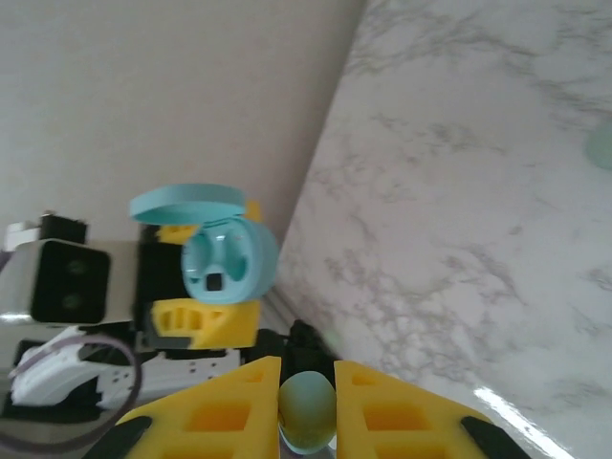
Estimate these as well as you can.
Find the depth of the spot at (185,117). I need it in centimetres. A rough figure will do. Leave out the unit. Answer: 70
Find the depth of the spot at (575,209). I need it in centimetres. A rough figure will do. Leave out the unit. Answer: 36
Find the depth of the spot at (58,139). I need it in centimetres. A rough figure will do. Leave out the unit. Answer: 61
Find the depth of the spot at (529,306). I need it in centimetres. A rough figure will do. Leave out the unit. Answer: 37
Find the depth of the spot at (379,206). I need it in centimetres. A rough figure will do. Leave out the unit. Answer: 59
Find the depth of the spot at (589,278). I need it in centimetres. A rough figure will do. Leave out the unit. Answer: 34
